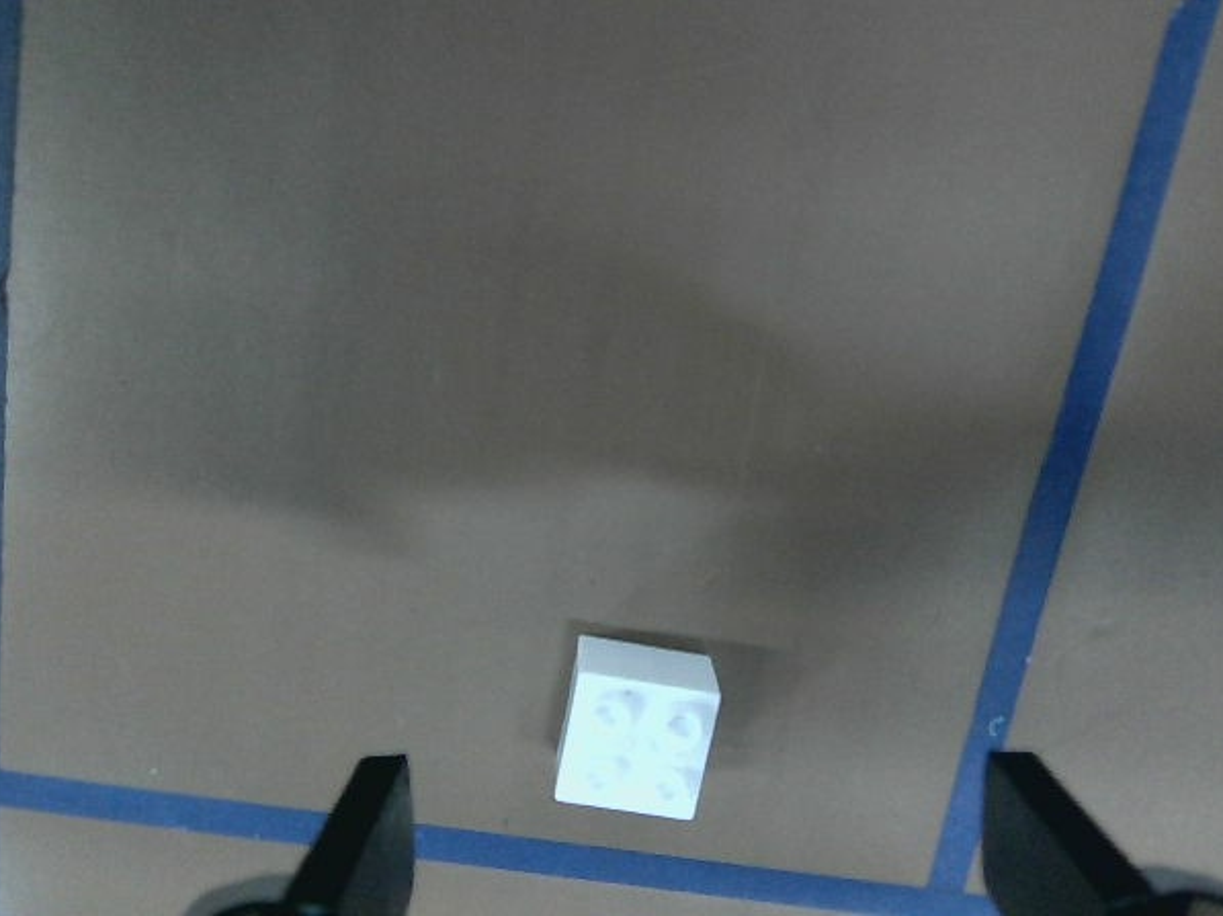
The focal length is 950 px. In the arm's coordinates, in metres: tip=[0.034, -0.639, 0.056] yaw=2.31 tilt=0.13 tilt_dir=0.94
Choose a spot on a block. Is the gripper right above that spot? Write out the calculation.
Block: at (644, 701)
Going straight down, the gripper lands at: (673, 610)
Offset right in the image ≈ -0.007 m
Offset up in the image ≈ -0.014 m
Image right, in the arm's axes = (cos(yaw), sin(yaw)) = (cos(2.31), sin(2.31)) = (-0.674, 0.739)
Image up, in the arm's axes = (-sin(yaw), cos(yaw)) = (-0.739, -0.674)
Move = offset right × image right + offset up × image up = -0.007 × (-0.674, 0.739) + (-0.014) × (-0.739, -0.674) = (0.015, 0.004) m
New position = tip + move = (0.034, -0.639) + (0.015, 0.004) = (0.049, -0.635) m
Distance to move = √(0.015² + 0.004²) = 0.016 m
Lined up (within 0.02 m)? 0.016 < 0.02, so yes
